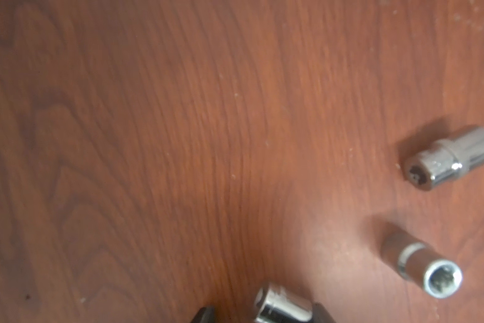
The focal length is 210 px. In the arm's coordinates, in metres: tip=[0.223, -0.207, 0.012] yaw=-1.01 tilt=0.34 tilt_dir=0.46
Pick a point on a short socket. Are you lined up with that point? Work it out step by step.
Short socket: at (284, 312)
Spot straight below the gripper: (263, 309)
Offset right in the picture ≈ 0.008 m
Offset up in the picture ≈ 0.004 m
Picture right, in the arm's axes = (cos(yaw), sin(yaw)) = (cos(-1.01), sin(-1.01)) = (0.532, -0.847)
Picture up, in the arm's axes = (-sin(yaw), cos(yaw)) = (0.847, 0.532)
Move = offset right · picture right + offset up · picture up = 0.008 · (0.532, -0.847) + 0.004 · (0.847, 0.532) = (0.008, -0.005) m
Target = tip + move = (0.223, -0.207) + (0.008, -0.005) = (0.231, -0.212) m
Distance to move = √(0.008² + (-0.005)²) = 0.009 m
Lined up (within 0.02 m)? 0.009 < 0.02, so yes
